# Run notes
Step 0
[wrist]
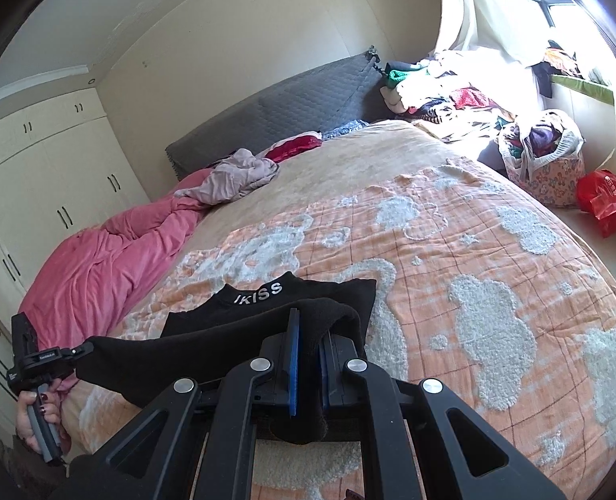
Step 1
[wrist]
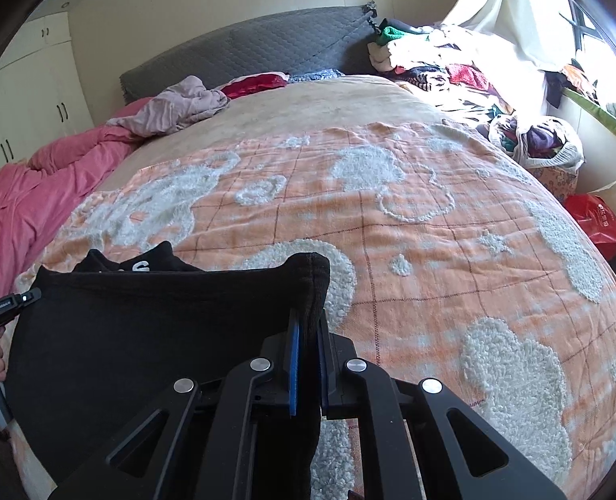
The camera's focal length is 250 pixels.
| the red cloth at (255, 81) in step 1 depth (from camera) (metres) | 1.23 |
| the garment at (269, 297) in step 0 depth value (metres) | 0.40 |
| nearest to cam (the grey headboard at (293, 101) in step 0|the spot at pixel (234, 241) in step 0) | spot at pixel (234, 241) in step 0 |
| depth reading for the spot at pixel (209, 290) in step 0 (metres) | 0.52 |
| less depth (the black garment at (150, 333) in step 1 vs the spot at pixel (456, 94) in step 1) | black garment at (150, 333) in step 1 |
